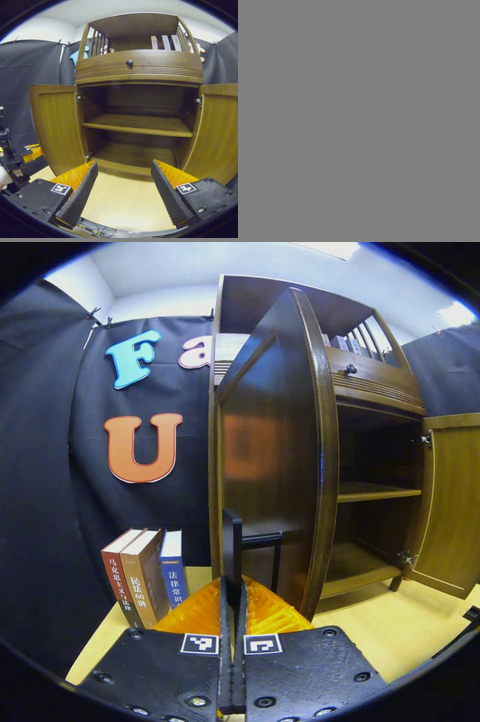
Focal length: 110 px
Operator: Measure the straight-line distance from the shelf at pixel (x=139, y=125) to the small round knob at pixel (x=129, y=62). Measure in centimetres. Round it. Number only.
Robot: 32
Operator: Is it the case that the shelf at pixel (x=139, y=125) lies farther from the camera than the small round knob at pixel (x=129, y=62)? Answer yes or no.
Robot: Yes.
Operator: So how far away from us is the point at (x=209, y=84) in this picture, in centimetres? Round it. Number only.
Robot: 63
